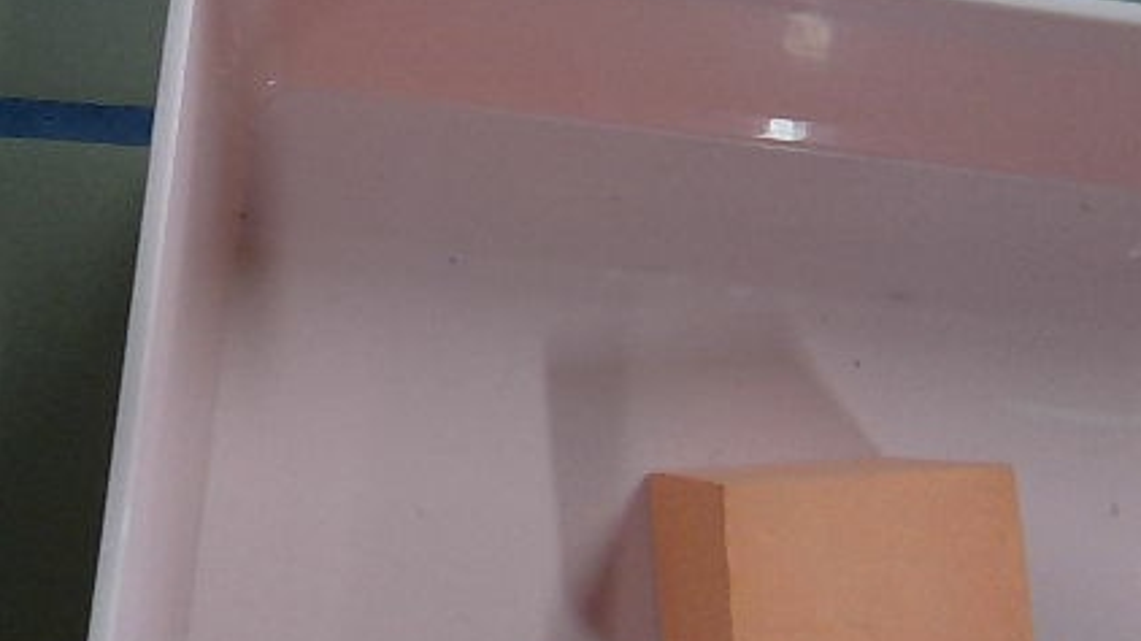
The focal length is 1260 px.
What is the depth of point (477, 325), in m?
0.32
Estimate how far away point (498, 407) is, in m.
0.32
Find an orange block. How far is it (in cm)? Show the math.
Position in the image: (844, 601)
Edges: (663, 636), (1027, 608)
Size in pixels = sqrt((1027 - 663)^2 + (636 - 608)^2) = 365 px
Real size: about 8.0 cm
Distance from the camera = focal length * real size / size in pixels = 1260 * 8.0 / 365 = 27.6 cm
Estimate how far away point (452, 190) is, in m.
0.32
